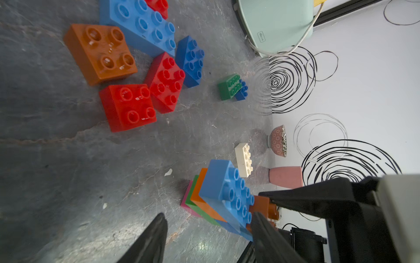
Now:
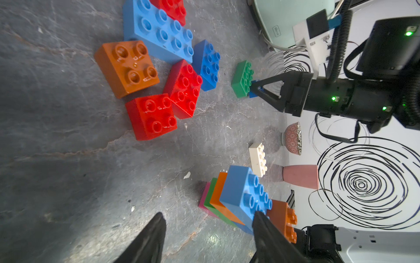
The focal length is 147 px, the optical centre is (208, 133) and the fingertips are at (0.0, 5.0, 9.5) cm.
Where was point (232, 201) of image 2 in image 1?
[212, 194]
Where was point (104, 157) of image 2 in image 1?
[71, 148]
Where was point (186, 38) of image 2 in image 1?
[168, 31]
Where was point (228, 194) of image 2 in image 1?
[207, 188]
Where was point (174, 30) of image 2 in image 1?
[154, 21]
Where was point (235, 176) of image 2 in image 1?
[215, 169]
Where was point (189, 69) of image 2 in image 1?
[171, 62]
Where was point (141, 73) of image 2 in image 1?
[116, 60]
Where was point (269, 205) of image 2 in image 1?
[251, 200]
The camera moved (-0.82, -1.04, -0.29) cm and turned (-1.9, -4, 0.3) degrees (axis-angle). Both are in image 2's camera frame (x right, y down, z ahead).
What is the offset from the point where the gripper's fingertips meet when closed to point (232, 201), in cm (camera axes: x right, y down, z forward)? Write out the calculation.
Match in image 1: (212, 194)
Lens distortion: small
With the camera's turn undone = (212, 194) rotated by (1.9, 4, -0.3) degrees = (222, 189)
Parallax in y = 189 - 201 = -12 px
Pixels from centre = 189 - 133 = 56 px
Depth = (focal length * move down - pixels from centre * move ahead) / parallax = (147 * (-1.04) - 56 * (-0.29)) / (-12) = (-152.88 - (-16.24)) / (-12) = -136.64 / (-12) = 11.4 cm
Right of the camera ~ 1.9 cm
Down from the camera ~ 4.9 cm
Offset = (right, down, depth) - fingertips = (1.9, 4.9, 11.4) - (0.0, 5.0, 9.5) = (1.9, -0.1, 1.9) cm
Between the fingers? no
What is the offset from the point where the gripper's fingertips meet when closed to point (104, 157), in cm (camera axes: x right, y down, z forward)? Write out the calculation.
Match in image 1: (71, 148)
Lens distortion: small
With the camera's turn undone = (71, 148) rotated by (1.9, 4, -0.3) degrees = (89, 143)
Parallax in x = 89 - 104 = -15 px
Pixels from centre = 89 - 208 = -119 px
Depth = (focal length * move right - pixels from centre * move ahead) / parallax = (147 * (-0.82) - (-119) * (-0.29)) / (-15) = (-120.54 - 34.51) / (-15) = -155.05 / (-15) = 10.3 cm
Right of the camera = (x - centre x) * depth / focal length = (104 - 208) * 10.3 / 147 = -7.3 cm
Down from the camera = (y - centre y) * depth / focal length = (157 - 133) * 10.3 / 147 = 1.7 cm
Offset = (right, down, depth) - fingertips = (-7.3, 1.7, 10.3) - (0.0, 5.0, 9.5) = (-7.3, -3.3, 0.8) cm
Between the fingers? no
